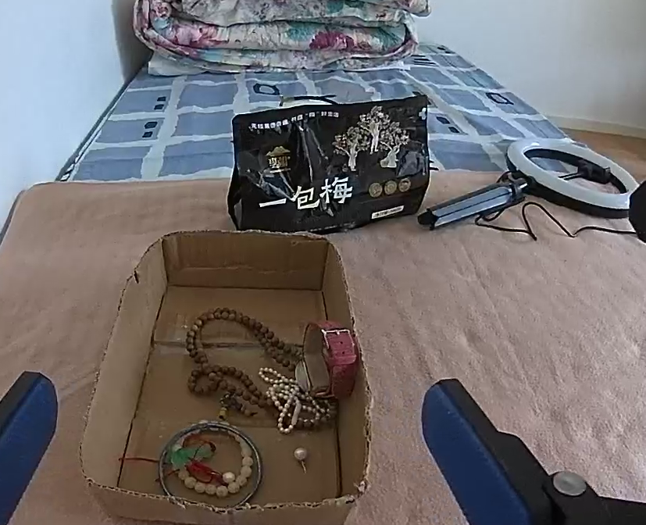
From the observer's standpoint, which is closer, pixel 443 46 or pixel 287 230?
pixel 287 230

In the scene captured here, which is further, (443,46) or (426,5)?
(443,46)

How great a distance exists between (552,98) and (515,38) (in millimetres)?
329

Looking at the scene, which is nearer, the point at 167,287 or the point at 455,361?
the point at 455,361

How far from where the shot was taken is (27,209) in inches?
20.77

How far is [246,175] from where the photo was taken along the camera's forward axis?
481mm

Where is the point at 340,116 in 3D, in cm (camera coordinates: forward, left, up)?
(49.7, -2.1, 15.5)

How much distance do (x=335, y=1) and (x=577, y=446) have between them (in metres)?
1.09

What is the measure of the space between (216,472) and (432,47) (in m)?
1.57

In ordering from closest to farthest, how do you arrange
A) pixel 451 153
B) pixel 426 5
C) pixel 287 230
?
1. pixel 287 230
2. pixel 451 153
3. pixel 426 5

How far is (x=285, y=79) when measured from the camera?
1.09 meters

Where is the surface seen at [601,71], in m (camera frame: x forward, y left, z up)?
(1.769, -1.286, 0.813)

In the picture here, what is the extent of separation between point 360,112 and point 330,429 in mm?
327

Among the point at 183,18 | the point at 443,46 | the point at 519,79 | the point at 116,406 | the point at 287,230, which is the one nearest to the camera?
the point at 116,406

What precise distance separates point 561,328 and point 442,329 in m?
0.14

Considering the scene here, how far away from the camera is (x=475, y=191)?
66.3 centimetres

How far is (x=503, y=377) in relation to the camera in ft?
1.32

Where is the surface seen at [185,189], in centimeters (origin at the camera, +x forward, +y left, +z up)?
(60.7, 17.8, 9.6)

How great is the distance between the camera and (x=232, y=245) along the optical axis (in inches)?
17.47

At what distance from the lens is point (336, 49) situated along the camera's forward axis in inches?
44.84

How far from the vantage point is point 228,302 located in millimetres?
447

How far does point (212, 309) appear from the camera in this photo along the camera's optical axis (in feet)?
1.39

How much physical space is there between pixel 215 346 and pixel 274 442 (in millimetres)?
108
